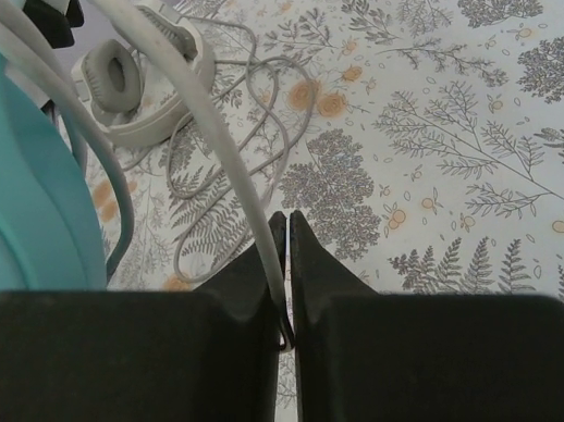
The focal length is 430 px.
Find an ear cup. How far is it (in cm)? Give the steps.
Location: (110, 69)
Edge pixels: (97, 47), (129, 110)
Apparent size = sqrt((129 - 97)**2 + (110 - 47)**2) = 71 px
True size ~ 9.1 cm
Depth = focal length * true size / apparent size = 430 * 9.1 / 71 = 55.1 cm
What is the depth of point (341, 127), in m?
0.41
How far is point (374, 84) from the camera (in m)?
0.41
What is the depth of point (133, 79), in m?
0.62
